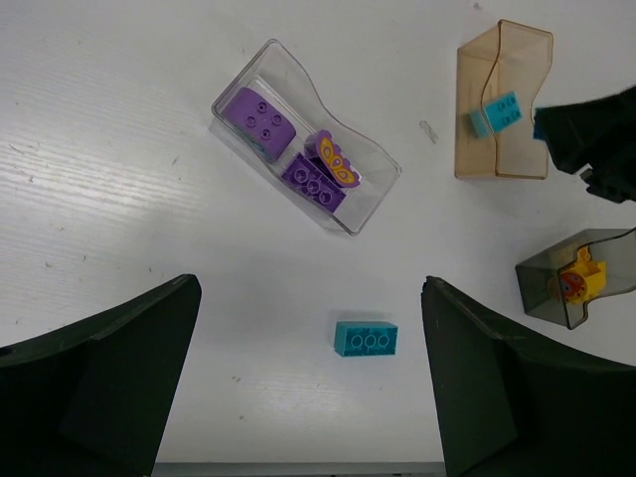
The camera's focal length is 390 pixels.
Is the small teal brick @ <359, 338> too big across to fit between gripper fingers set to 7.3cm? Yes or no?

no

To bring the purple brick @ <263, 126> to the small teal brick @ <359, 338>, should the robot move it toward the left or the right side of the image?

right

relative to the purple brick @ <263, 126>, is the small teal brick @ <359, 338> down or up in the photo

down

